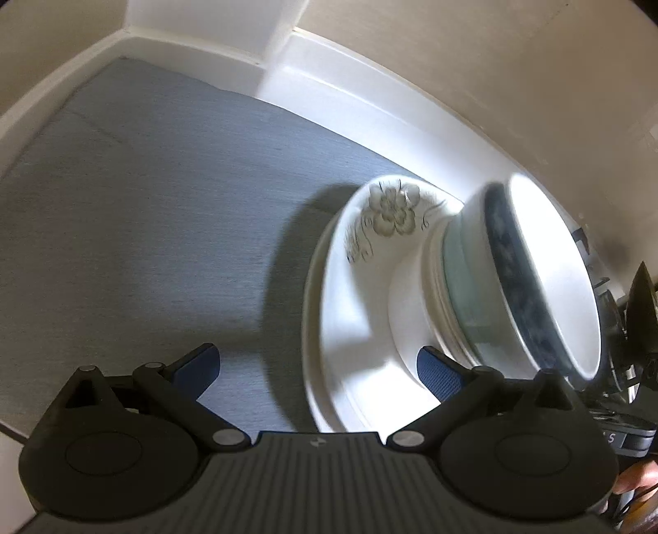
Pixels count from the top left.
Prompt: Does the gap between the lens and the grey lined shelf located at [144, 185] exceed 0.11 m?
Response: yes

Prompt: 0.1 m: is the surface at [99, 121] farther than that from the camera?
Response: yes

Prompt: Which of the two, the surface at [122, 384] or the surface at [200, 445], is further from the camera?
Response: the surface at [122, 384]

